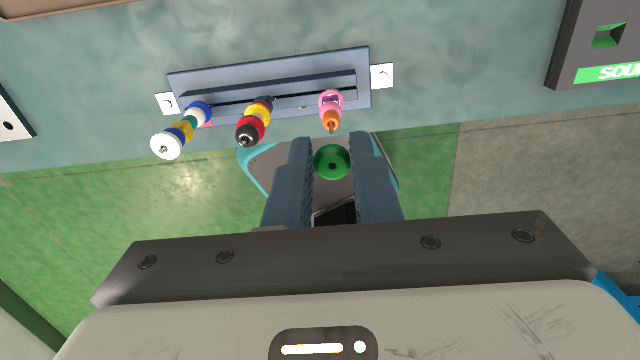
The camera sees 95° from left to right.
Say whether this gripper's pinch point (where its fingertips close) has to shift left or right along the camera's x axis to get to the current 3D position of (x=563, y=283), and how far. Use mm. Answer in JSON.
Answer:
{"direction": "right", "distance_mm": 41}

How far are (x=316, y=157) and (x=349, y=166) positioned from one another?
0.019 meters

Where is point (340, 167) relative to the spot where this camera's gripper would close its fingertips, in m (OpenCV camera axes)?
(0.005, 0.010, -0.004)

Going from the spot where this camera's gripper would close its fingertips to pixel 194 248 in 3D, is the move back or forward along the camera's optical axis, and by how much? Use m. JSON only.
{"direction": "back", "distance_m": 0.085}

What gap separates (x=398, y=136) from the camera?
1175 mm

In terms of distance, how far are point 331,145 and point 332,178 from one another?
0.062ft

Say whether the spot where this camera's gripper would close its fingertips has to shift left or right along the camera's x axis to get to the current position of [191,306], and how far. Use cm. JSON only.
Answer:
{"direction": "left", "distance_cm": 3.4}

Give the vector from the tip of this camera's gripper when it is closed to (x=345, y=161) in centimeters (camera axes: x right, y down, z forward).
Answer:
(0.7, 0.7, -0.5)

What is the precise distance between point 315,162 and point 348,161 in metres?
0.018

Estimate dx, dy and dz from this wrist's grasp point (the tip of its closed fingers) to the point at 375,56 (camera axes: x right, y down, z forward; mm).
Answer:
(47, -102, 119)

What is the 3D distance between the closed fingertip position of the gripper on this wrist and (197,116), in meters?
0.147

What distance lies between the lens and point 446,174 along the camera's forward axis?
126.8 cm

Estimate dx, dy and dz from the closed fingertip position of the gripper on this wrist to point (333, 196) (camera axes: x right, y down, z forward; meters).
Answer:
(0.040, 0.073, 0.847)

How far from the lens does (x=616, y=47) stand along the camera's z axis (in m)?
0.256

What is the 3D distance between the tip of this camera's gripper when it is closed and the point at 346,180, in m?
0.814

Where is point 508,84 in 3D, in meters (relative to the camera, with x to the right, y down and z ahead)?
(0.188, -0.095, 0.294)

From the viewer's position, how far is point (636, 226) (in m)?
1.405

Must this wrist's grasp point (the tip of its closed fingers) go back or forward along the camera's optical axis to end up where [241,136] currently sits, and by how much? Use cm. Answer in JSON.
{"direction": "forward", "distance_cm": 3.9}

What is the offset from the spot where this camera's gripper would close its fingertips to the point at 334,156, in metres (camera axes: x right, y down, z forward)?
(0.001, 0.004, -0.007)

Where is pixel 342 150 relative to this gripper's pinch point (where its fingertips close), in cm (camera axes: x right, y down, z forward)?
(0.6, 0.1, -0.7)
